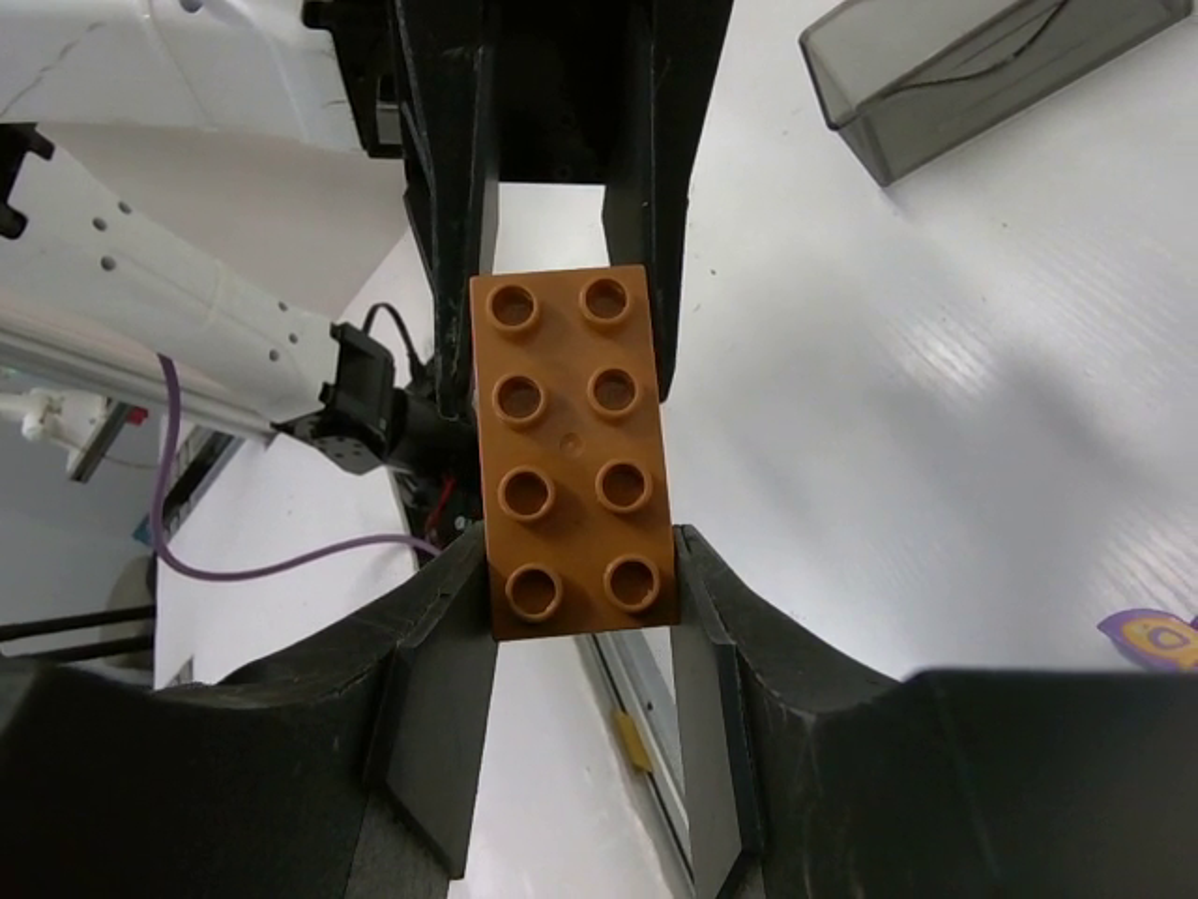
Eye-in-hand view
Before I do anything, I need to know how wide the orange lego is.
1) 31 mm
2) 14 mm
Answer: 1
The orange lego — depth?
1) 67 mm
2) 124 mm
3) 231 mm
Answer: 2
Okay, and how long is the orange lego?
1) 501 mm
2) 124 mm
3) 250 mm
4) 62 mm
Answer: 4
